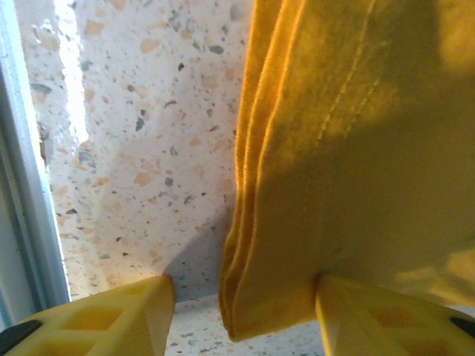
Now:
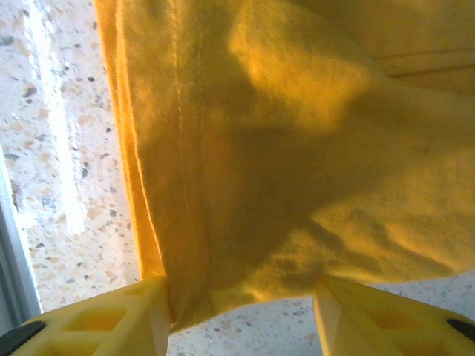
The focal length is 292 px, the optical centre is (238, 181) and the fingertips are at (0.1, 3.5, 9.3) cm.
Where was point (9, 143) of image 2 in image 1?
[38, 68]
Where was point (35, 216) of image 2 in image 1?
[68, 175]
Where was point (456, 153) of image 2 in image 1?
out of view
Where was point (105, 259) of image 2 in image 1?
[151, 237]
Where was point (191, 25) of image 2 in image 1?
out of view
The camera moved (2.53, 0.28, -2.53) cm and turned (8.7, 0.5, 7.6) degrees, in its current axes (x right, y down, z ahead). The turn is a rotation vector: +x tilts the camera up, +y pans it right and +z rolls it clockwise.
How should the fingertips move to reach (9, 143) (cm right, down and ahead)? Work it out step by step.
Match in image 1: (38, 68)
Lens distortion: small
With the camera's turn undone = (38, 68) rotated by (-8.7, -0.5, -7.6) degrees = (32, 142)
Shift in x = 32 - 9 = 23 px
Pixels from centre = 32 - 238 = -206 px
Depth = (focal length · move right - pixels from centre · move ahead) / shift = (292 · 2.53 - (-206) · (-2.53)) / 23 = (738.76 - 521.18) / 23 = 217.58 / 23 = 9.5 cm
Right of the camera ≈ -7.6 cm
Down from the camera ≈ -1.2 cm
Offset = (right, down, depth) - fingertips = (-7.6, -1.2, 9.5) - (0.1, 3.5, 9.3) = (-7.7, -4.7, 0.2) cm
Is that point where the fingertips would close? no
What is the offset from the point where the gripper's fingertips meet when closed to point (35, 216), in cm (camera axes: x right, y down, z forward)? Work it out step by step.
Match in image 1: (68, 175)
Lens distortion: small
With the camera's turn undone = (68, 175) rotated by (-8.7, -0.5, -7.6) degrees = (66, 243)
Shift in x = 66 - 35 = 31 px
Pixels from centre = 66 - 238 = -172 px
Depth = (focal length · move right - pixels from centre · move ahead) / shift = (292 · 2.53 - (-172) · (-2.53)) / 31 = (738.76 - 435.16) / 31 = 303.6 / 31 = 9.8 cm
Right of the camera = (x - centre x) · depth / focal length = (35 - 238) · 9.8 / 292 = -6.8 cm
Down from the camera = (y - centre y) · depth / focal length = (216 - 181) · 9.8 / 292 = 1.2 cm
Offset = (right, down, depth) - fingertips = (-6.8, 1.2, 9.8) - (0.1, 3.5, 9.3) = (-6.9, -2.3, 0.5) cm
Is that point where the fingertips would close? no
